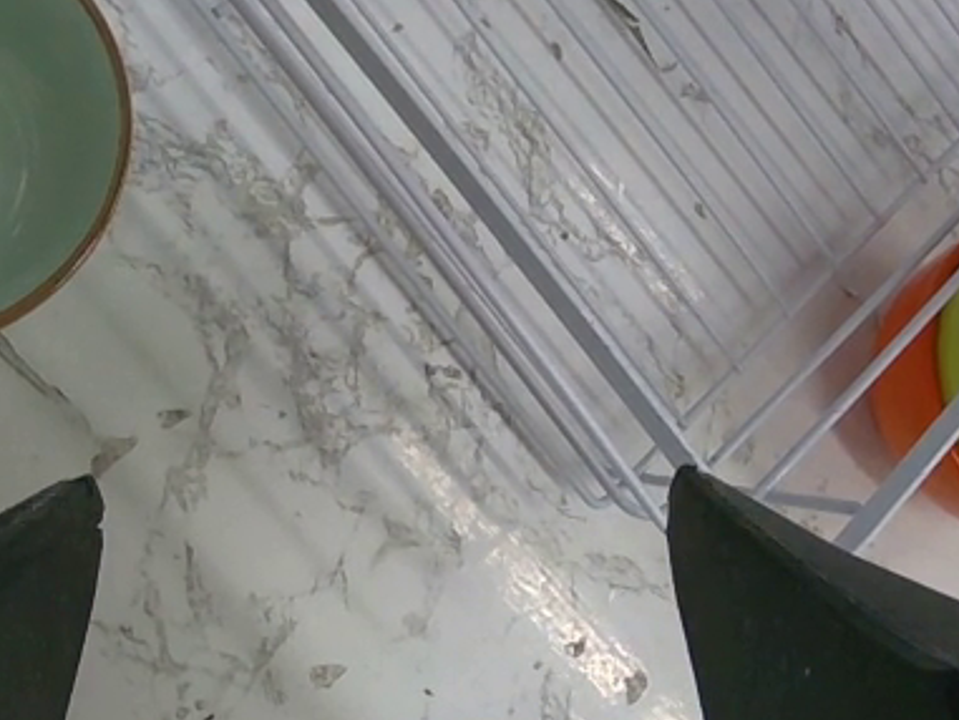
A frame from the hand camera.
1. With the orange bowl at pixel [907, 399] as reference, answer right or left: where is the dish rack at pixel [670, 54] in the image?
left
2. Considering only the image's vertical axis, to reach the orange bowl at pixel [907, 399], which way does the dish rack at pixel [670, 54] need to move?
down
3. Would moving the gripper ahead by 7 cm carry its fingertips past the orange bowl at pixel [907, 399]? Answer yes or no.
no
